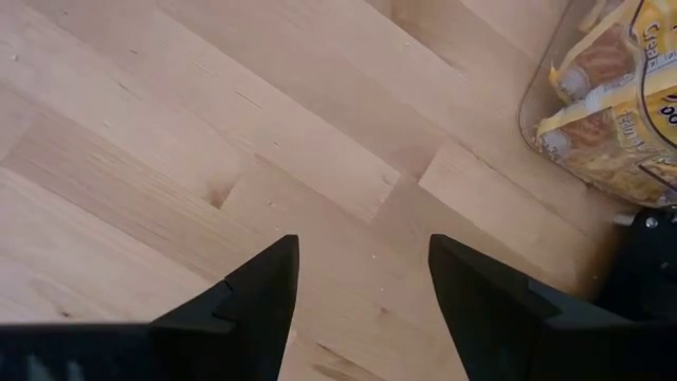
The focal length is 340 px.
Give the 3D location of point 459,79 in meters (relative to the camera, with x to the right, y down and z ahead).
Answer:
(0.098, -0.087, 0.272)

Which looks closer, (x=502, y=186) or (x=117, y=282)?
(x=117, y=282)

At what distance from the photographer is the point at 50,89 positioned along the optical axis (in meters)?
0.225

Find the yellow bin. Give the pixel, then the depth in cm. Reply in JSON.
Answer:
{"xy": [603, 116], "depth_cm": 23.7}

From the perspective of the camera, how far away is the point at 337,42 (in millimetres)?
255

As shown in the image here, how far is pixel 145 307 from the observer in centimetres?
23.6

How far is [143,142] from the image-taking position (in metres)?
0.235

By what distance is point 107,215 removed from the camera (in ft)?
0.760

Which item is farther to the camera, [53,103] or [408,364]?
[408,364]

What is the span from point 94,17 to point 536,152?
343 millimetres

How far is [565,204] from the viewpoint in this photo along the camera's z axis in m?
0.289

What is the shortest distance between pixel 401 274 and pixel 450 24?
19.9 cm

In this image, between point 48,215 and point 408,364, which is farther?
point 408,364

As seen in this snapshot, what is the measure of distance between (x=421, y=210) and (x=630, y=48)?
181 mm

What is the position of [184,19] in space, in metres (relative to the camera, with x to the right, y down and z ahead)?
(-0.105, -0.118, 0.238)

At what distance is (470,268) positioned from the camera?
0.084 metres

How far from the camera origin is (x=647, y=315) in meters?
0.258

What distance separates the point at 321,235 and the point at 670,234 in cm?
28.5
